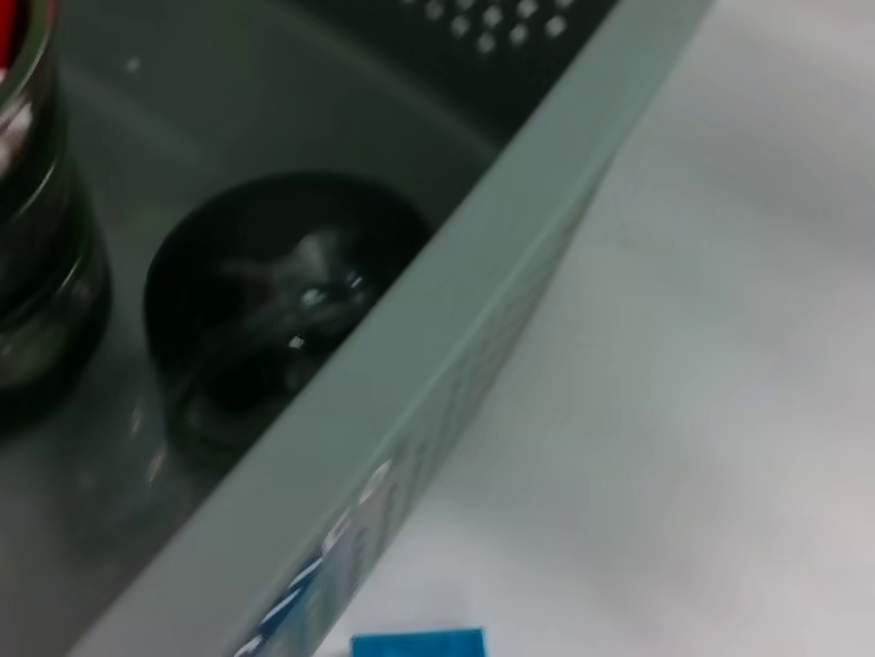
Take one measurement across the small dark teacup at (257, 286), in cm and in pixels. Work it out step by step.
Real span ≈ 6.5 cm
Opposite edges: (164, 394), (352, 177)
Apparent span = sqrt((352 - 164)^2 + (394 - 177)^2) = 287 px
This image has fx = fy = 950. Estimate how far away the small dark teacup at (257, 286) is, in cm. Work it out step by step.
Distance from the camera = focal length * real span / apparent span = 950 * 6.5 / 287 = 21.5 cm
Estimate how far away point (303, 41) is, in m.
0.331
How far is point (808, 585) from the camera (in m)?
0.249
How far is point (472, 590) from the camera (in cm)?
24.3
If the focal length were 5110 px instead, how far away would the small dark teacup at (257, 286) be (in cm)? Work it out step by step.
Distance from the camera = focal length * real span / apparent span = 5110 * 6.5 / 287 = 115.7 cm
